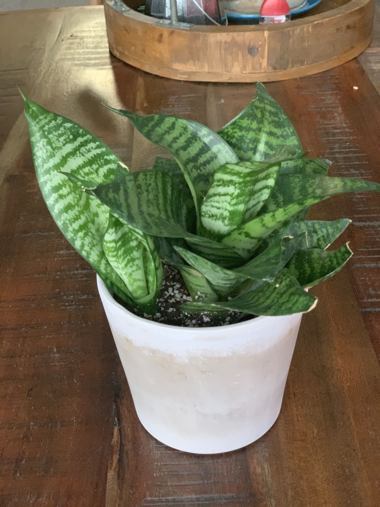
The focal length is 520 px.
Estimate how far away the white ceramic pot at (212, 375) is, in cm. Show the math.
Opposite edges: (97, 284), (301, 321)
True size ≈ 10.9 cm
Size in the image = √((301 - 97)² + (321 - 284)²) = 207 px
Depth = focal length × true size / size in the image = 520 × 10.9 / 207 = 27.4 cm
